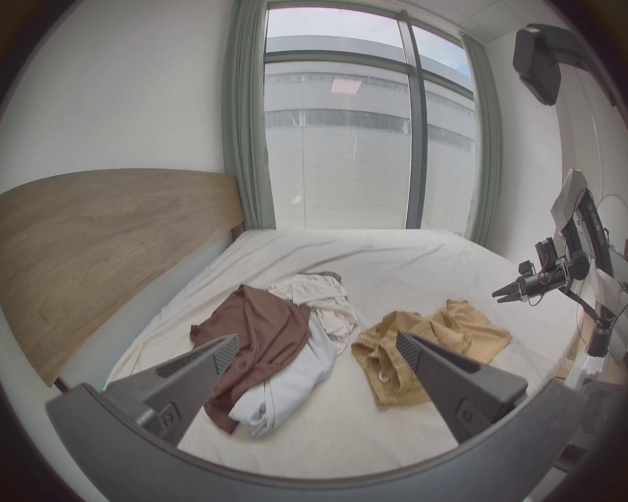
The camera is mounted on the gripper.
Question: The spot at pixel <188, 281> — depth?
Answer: 65.9cm.

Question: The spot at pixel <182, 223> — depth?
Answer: 62.8cm.

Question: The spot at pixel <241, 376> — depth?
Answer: 24.4cm.

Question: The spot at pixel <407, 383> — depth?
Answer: 23.6cm.

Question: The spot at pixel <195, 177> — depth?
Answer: 72.3cm.

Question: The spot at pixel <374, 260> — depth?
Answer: 82.4cm.

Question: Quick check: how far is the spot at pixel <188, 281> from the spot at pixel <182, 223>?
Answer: 26.3cm.

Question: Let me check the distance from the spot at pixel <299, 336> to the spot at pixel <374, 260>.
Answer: 58.8cm.

